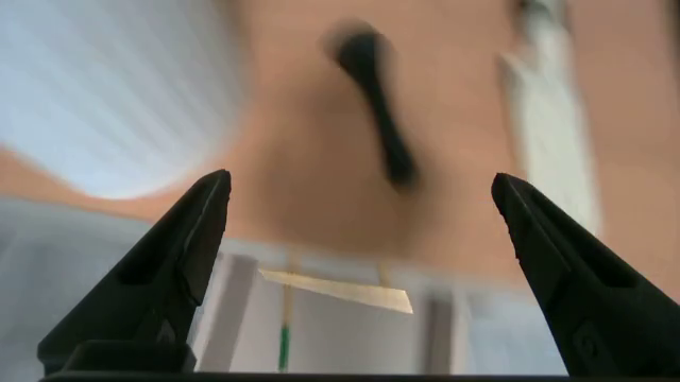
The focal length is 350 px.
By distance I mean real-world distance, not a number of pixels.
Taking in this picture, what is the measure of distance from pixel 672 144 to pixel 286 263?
1.001 feet

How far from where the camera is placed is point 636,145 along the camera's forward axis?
0.266 meters

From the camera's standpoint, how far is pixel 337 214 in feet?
0.783

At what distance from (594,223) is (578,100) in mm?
110

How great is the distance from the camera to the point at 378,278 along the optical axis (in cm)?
22.0

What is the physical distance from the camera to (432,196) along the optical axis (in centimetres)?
24.5

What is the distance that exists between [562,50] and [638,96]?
71 millimetres

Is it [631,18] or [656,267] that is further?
[631,18]

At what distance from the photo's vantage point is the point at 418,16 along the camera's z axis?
0.335m

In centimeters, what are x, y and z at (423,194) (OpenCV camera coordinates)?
(6.0, 0.3, 24.5)

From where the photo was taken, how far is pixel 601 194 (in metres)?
0.247

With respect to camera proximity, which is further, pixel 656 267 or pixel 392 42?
pixel 392 42

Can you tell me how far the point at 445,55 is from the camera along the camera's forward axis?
309 millimetres

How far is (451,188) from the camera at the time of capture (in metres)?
0.248

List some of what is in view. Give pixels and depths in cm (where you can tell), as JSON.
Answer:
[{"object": "white utensil", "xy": [547, 96], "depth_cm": 27.5}, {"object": "black utensil", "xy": [380, 109], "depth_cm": 25.7}, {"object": "holder", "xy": [117, 86]}]

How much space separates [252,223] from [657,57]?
37.3 cm

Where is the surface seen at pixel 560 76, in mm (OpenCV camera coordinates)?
(187, -96, 291)
